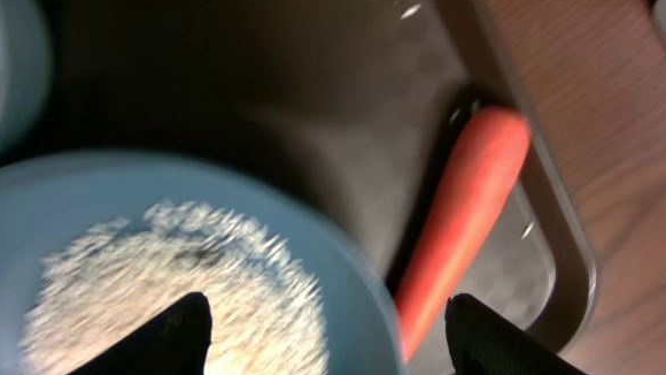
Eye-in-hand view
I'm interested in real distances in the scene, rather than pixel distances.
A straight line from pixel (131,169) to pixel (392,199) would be 113 mm long.
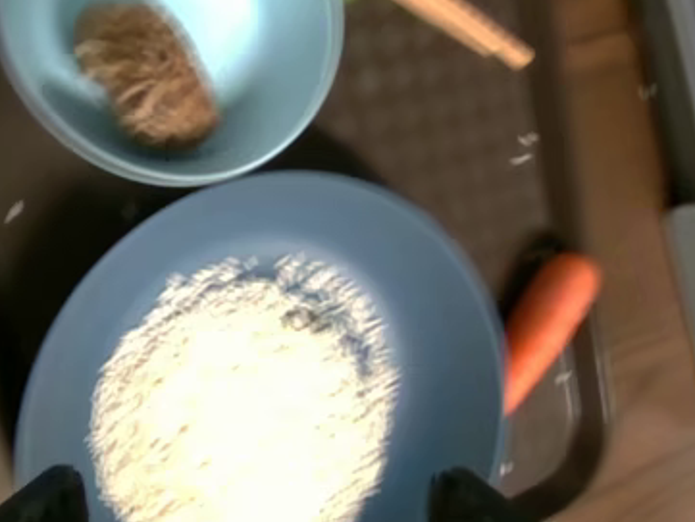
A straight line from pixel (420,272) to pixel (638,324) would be 191 mm long.
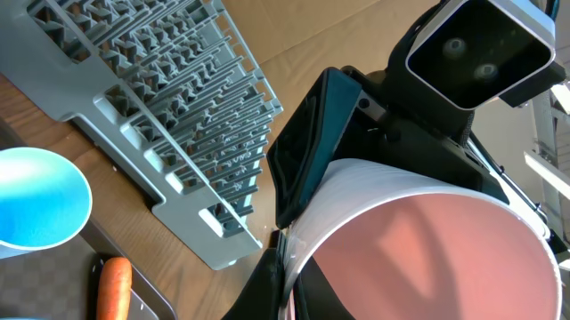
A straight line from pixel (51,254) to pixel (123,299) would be 80 mm long.
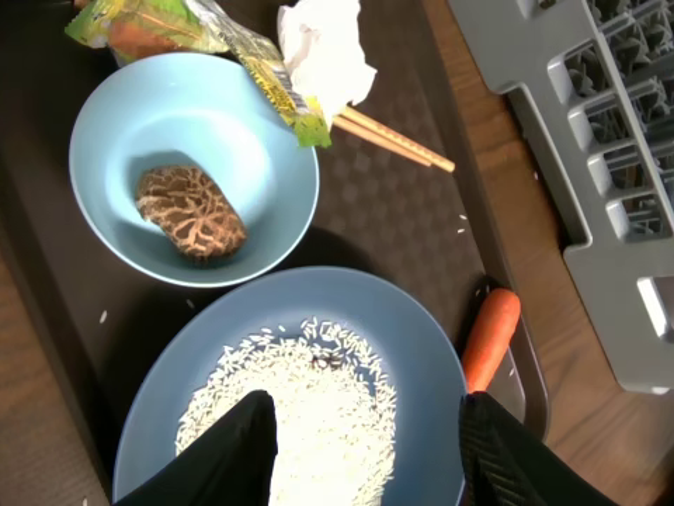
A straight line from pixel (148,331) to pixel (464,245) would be 232 mm long.
